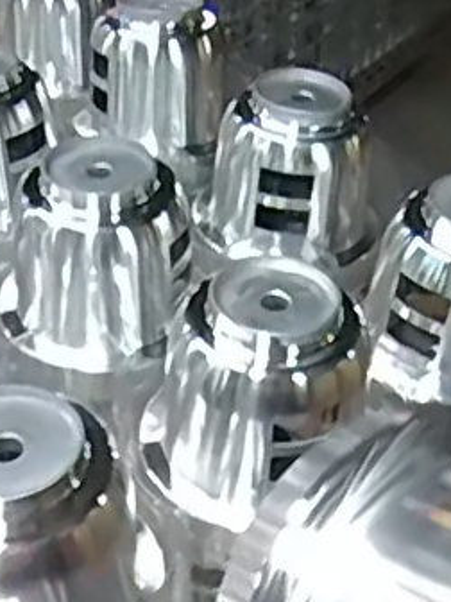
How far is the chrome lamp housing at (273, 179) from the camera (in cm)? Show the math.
Endpoints: (286, 66), (286, 254)
Actual span ≈ 8.9 cm
Span in the image = 254 - 66 = 188 px
Focal length ≈ 1040 px
Distance from the camera = focal length × actual span / span in the image = 1040 × 8.9 / 188 = 49.2 cm
